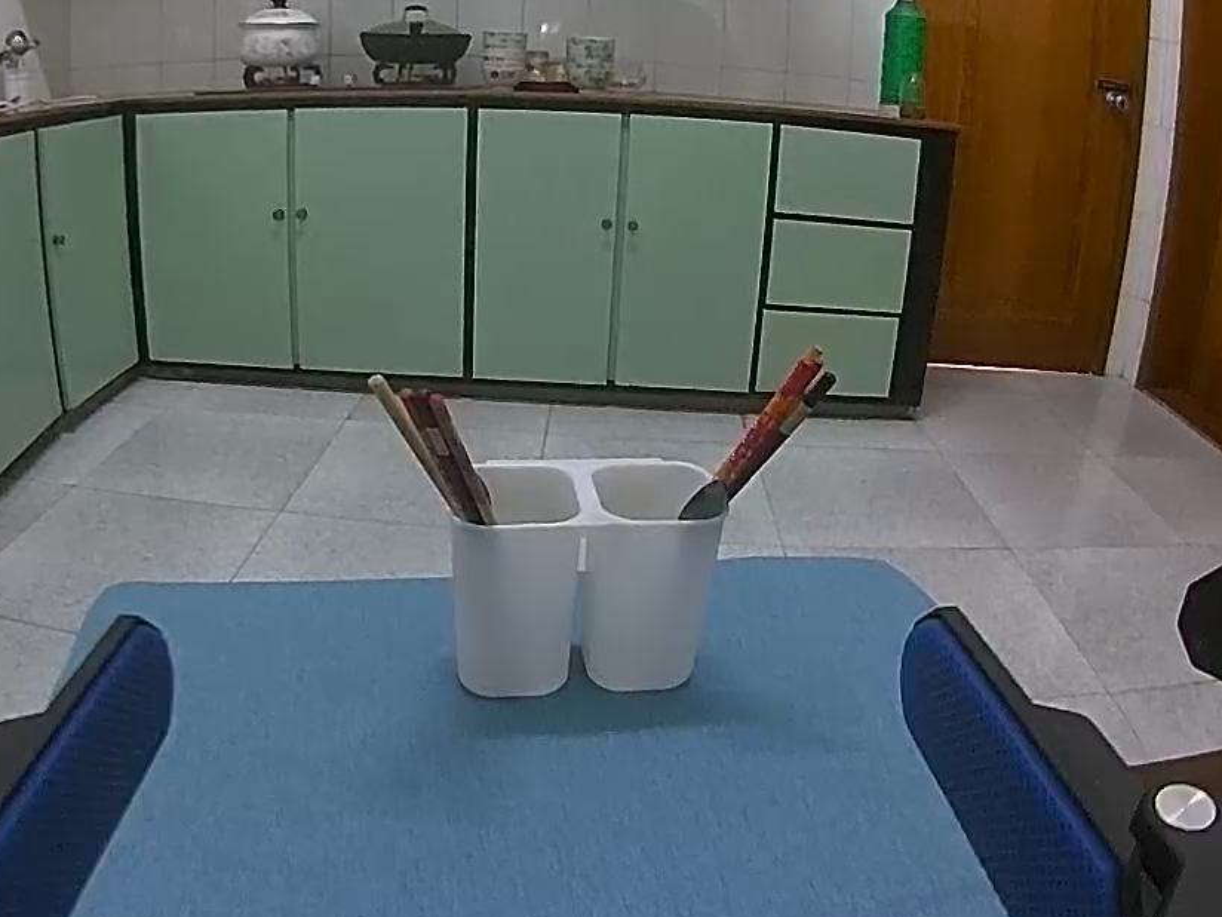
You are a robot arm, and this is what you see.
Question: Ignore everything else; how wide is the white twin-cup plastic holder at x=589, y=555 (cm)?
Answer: 14.2

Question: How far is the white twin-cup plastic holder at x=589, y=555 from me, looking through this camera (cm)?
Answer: 48.0

